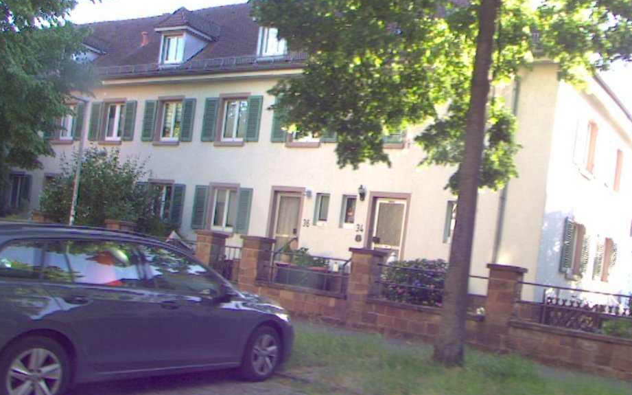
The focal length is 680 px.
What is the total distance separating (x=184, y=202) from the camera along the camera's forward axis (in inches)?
894

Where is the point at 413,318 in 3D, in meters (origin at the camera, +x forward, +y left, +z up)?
(12.65, -1.86, -2.20)

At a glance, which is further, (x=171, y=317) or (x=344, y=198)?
(x=344, y=198)

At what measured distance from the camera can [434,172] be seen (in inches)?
678

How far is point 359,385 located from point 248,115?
15.1 meters

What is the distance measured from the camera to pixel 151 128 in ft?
79.2

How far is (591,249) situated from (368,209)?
21.7ft

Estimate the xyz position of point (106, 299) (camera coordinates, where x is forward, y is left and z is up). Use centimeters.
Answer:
(586, 176, -83)

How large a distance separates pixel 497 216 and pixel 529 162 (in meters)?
1.43

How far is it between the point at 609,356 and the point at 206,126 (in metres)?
15.3

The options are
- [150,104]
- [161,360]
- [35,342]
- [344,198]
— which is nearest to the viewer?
[35,342]

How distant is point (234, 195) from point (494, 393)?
604 inches

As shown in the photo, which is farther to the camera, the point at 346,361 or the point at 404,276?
the point at 404,276

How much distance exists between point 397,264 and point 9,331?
1196 cm

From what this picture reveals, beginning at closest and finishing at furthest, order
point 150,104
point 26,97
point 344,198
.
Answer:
point 26,97 → point 344,198 → point 150,104

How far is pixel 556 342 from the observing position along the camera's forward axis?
35.9 feet

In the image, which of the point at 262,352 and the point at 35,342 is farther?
the point at 262,352

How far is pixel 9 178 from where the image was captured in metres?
29.3

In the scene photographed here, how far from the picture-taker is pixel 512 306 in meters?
11.5

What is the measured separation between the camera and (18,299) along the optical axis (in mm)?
5252

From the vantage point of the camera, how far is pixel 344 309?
13610 millimetres

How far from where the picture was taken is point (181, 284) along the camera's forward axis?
6844mm

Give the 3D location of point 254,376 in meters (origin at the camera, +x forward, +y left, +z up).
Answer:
(7.33, 0.66, -1.88)
